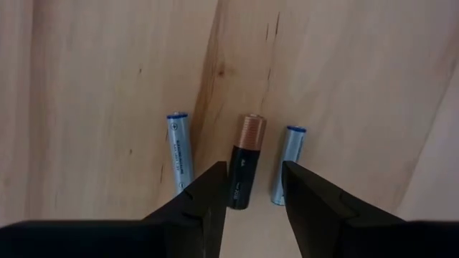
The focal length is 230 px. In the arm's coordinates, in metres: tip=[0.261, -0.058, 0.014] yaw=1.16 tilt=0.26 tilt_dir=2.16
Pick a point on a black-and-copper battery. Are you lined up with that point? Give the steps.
Black-and-copper battery: at (244, 166)
Where the gripper would land: (249, 168)
Offset right in the picture ≈ -0.003 m
Offset up in the picture ≈ 0.001 m
Picture right, in the arm's axes = (cos(yaw), sin(yaw)) = (cos(1.16), sin(1.16)) = (0.399, 0.917)
Picture up, in the arm's axes = (-sin(yaw), cos(yaw)) = (-0.917, 0.399)
Move = offset right * picture right + offset up * picture up = -0.003 * (0.399, 0.917) + 0.001 * (-0.917, 0.399) = (-0.002, -0.002) m
New position = tip + move = (0.261, -0.058) + (-0.002, -0.002) = (0.259, -0.060) m
Length of the move = sqrt((-0.002)^2 + (-0.002)^2) = 0.003 m
Lined up (within 0.02 m)? 0.003 < 0.02, so yes
